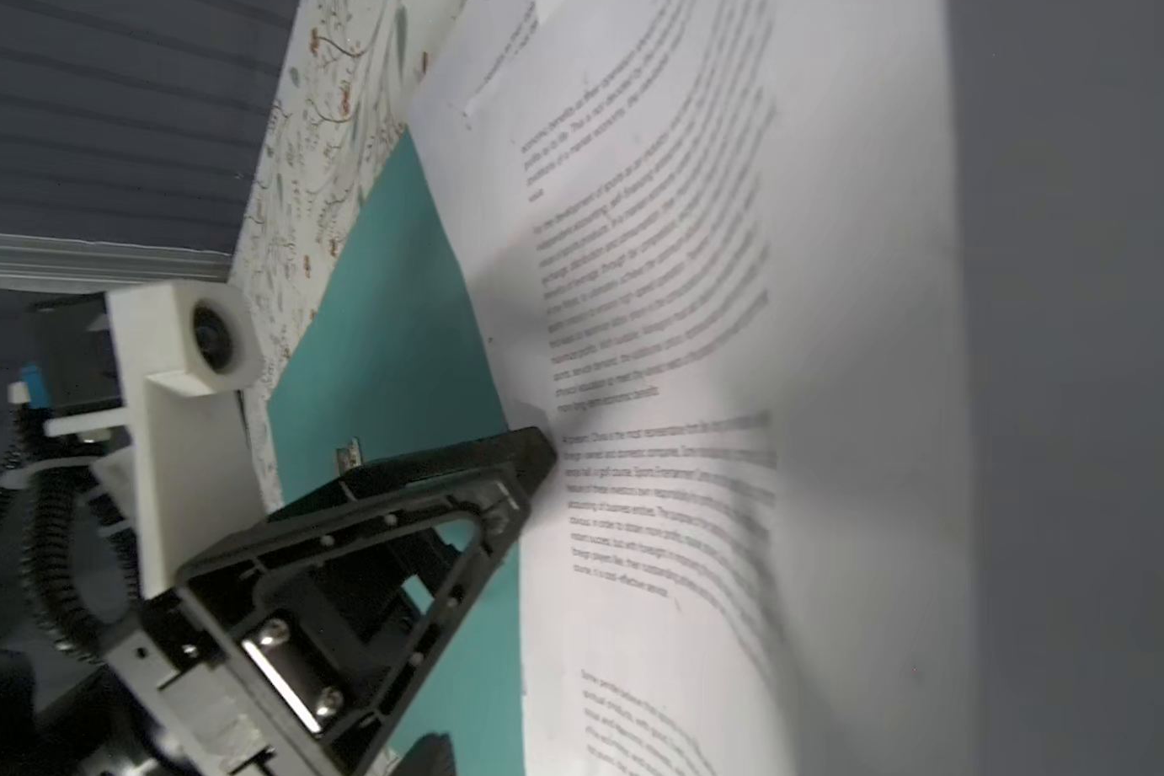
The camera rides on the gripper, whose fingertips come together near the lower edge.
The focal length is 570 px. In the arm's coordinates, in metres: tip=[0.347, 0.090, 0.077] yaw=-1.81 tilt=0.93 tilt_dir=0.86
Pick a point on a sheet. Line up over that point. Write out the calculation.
Sheet: at (689, 184)
Where the gripper would land: (811, 651)
Error right in the image ≈ -0.035 m
Error up in the image ≈ 0.108 m
Image right, in the arm's axes = (cos(yaw), sin(yaw)) = (cos(-1.81), sin(-1.81)) = (-0.237, -0.972)
Image up, in the arm's axes = (-sin(yaw), cos(yaw)) = (0.972, -0.237)
Move = error right · image right + error up · image up = -0.035 · (-0.237, -0.972) + 0.108 · (0.972, -0.237) = (0.113, 0.008) m
New position = tip + move = (0.347, 0.090) + (0.113, 0.008) = (0.460, 0.098) m
Length of the move = √(0.113² + 0.008²) = 0.113 m
Already lined up (within 0.02 m)? 0.113 ≥ 0.02, so no
